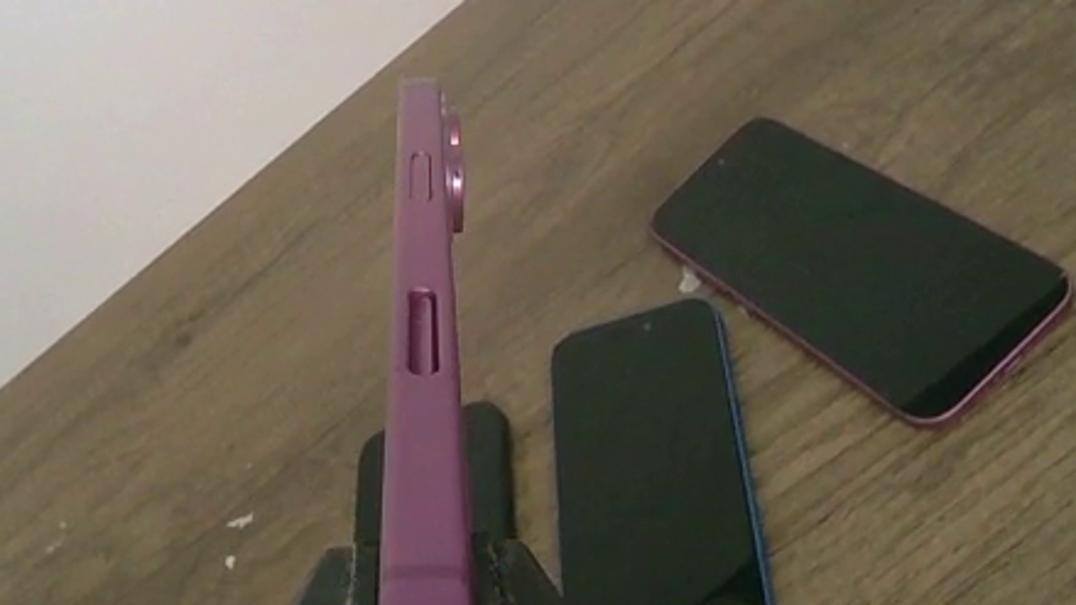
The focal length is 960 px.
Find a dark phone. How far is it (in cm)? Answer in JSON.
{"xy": [915, 300], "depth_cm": 32.7}
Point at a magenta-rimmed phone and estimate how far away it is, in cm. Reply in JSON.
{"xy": [425, 532], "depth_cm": 8.2}
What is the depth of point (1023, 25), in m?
0.38
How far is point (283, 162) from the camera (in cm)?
61.6
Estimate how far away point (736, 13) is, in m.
0.47
